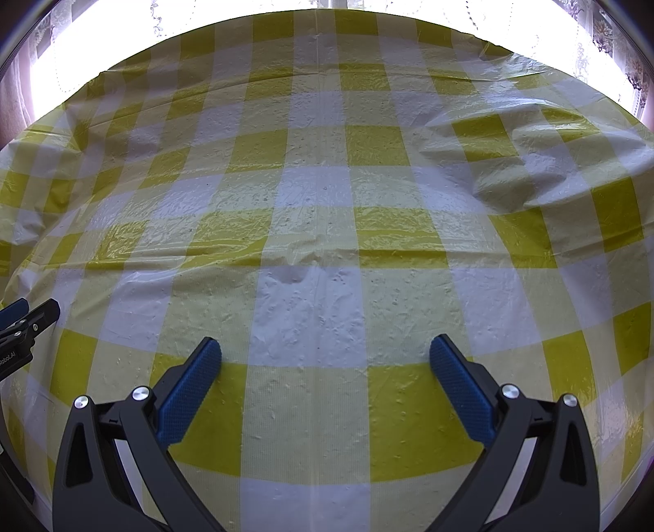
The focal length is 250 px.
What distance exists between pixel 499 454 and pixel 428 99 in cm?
30.7

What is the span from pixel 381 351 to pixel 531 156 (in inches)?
8.80

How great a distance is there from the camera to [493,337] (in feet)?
0.38

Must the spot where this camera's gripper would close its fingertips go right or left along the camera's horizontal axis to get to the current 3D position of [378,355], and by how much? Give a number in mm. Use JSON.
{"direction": "right", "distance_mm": 22}

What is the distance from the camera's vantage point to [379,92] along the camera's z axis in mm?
230

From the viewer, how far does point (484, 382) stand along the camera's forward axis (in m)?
0.07

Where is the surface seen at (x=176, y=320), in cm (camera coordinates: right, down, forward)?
(-8.6, 2.8, 12.4)

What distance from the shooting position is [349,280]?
5.48 inches

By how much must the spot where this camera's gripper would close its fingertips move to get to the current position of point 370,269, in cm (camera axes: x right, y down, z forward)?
(2.2, -3.7, 1.4)

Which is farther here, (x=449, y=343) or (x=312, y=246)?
(x=312, y=246)

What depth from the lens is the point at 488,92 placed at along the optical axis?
0.664ft

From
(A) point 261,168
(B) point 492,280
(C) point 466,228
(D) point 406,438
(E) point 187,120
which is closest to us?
(D) point 406,438

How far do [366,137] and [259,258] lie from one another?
160 mm

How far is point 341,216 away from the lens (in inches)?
6.69

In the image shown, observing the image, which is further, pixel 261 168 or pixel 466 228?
pixel 261 168

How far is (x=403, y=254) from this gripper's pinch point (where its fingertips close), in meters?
0.07

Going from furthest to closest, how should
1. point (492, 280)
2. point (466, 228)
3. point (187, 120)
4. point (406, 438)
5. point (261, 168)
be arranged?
point (187, 120) > point (261, 168) > point (466, 228) > point (492, 280) > point (406, 438)

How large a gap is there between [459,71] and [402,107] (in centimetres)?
12.6

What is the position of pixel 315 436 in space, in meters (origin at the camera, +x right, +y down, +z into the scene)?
(-0.006, 0.071, 0.092)

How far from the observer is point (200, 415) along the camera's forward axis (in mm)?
95

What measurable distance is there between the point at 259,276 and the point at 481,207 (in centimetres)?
17.9

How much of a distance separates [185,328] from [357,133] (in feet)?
0.72

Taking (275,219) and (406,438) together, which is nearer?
(406,438)

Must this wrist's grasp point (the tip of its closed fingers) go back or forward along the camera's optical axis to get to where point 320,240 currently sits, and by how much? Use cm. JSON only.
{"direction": "forward", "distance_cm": 2.6}

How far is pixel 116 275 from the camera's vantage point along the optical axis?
0.14 meters

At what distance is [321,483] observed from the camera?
3.11 inches

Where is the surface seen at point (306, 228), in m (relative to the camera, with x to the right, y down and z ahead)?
(-0.015, -0.027, 0.162)
